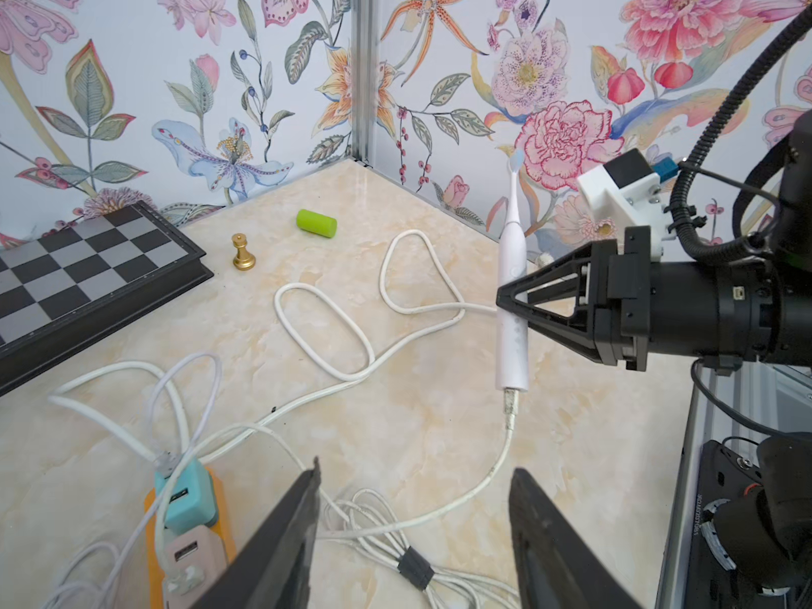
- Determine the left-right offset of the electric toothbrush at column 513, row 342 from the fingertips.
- 7.3 centimeters right.
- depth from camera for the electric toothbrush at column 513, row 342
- Around 25.6 centimeters.
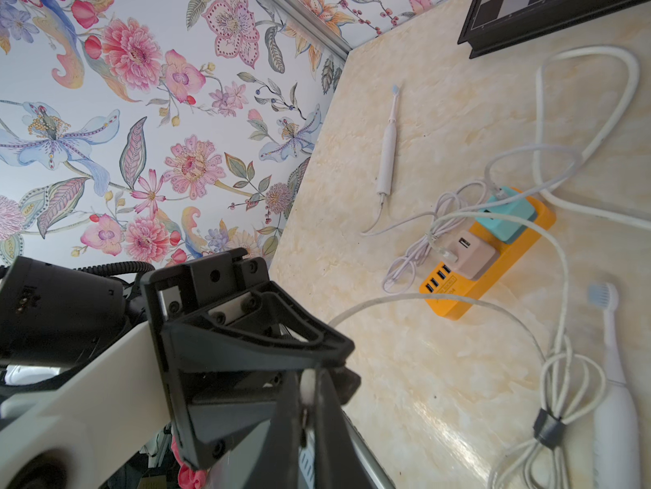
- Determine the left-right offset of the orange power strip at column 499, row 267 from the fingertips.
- 21.3 centimeters right.
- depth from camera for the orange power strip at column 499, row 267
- Around 30.2 centimeters.
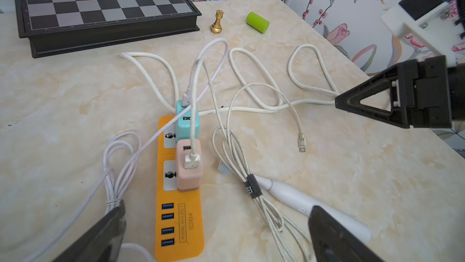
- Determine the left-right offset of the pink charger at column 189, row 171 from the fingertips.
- 2.9 centimeters left.
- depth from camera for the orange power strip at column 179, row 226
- Around 19.4 centimeters.
